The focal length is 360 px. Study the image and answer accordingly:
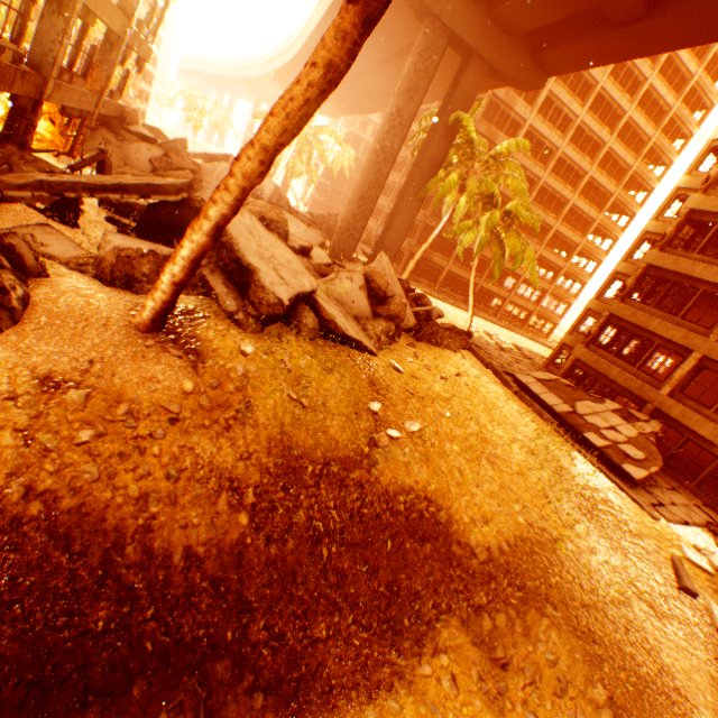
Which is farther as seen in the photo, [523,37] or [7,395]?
[523,37]

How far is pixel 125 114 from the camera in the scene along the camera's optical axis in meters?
18.1

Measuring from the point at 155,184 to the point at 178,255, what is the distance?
3881 mm

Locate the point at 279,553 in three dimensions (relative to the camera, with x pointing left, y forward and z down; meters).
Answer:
(1.38, 6.27, 3.40)

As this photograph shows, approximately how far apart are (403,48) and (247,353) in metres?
32.8

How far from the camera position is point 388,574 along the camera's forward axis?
281 inches

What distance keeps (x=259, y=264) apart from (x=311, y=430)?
3.94 meters

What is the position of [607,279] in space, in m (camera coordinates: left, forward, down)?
(-18.02, 26.03, -5.74)

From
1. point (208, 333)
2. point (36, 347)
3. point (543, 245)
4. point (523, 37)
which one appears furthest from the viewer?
point (543, 245)

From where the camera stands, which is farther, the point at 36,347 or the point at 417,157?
the point at 417,157

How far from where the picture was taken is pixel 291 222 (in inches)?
914

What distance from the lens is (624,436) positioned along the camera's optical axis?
618 inches

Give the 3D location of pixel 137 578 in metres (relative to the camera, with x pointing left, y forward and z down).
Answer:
(2.99, 4.84, 2.96)

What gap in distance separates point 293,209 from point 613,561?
2660cm

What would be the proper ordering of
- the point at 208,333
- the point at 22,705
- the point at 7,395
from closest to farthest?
the point at 22,705 → the point at 7,395 → the point at 208,333

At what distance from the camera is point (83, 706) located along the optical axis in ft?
13.1

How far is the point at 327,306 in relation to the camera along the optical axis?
9797mm

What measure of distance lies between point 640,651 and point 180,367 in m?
10.9

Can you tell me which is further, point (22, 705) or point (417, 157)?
point (417, 157)

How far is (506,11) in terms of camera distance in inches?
707

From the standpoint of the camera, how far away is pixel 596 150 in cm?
4038

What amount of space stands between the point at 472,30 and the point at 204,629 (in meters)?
26.8

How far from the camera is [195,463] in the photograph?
5.91 meters
